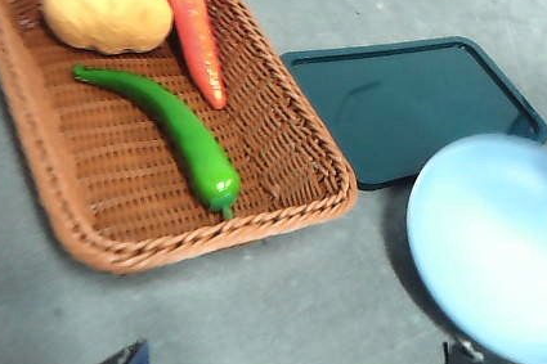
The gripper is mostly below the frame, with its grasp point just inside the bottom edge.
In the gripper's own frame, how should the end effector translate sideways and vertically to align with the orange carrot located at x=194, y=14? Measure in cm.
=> To center the orange carrot located at x=194, y=14 on the tool axis, the gripper moves 8 cm left and 8 cm up.
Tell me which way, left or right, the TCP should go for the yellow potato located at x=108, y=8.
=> I'd say left.
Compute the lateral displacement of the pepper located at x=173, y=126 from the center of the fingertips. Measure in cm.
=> 9 cm left, roughly.
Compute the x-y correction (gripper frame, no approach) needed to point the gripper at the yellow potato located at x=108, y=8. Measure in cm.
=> Aligning the claw with the yellow potato located at x=108, y=8 in the gripper frame takes 14 cm left and 8 cm up.
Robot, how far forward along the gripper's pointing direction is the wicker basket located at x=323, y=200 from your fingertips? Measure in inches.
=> 10 in.
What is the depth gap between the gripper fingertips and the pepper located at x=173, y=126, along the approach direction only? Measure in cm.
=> 30 cm.
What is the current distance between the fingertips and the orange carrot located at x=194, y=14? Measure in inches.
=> The fingertips are 15 in from the orange carrot located at x=194, y=14.
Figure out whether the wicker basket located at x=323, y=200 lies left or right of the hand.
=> Right, that's it.
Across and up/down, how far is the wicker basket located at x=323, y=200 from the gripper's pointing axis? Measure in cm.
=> The sideways and vertical offset from the gripper's axis to the wicker basket located at x=323, y=200 is 2 cm right and 4 cm down.
